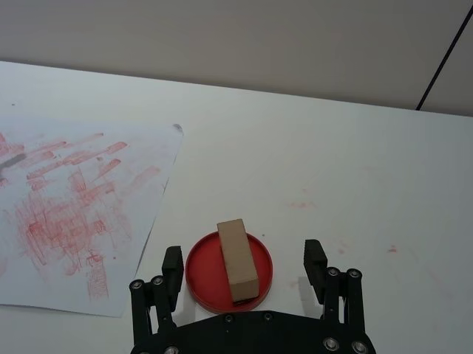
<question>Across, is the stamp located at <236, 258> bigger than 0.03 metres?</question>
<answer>no</answer>
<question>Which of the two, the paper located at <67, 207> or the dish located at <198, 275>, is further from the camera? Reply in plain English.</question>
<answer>As for the paper located at <67, 207> and the dish located at <198, 275>, the farther away is the paper.</answer>
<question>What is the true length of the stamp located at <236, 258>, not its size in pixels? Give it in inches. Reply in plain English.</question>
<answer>The actual length of the stamp located at <236, 258> is close to 2.2 inches.</answer>
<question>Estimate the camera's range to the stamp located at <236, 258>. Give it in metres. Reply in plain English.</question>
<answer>The camera is separated from the stamp located at <236, 258> by 0.193 metres.</answer>
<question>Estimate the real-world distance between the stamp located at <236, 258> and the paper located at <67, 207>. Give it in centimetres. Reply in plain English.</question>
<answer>The distance separating the stamp located at <236, 258> and the paper located at <67, 207> is roughly 16.3 centimetres.</answer>
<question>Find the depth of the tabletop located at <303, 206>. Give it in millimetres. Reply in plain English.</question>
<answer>From where the picture was taken, the tabletop located at <303, 206> is about 268 millimetres away.</answer>
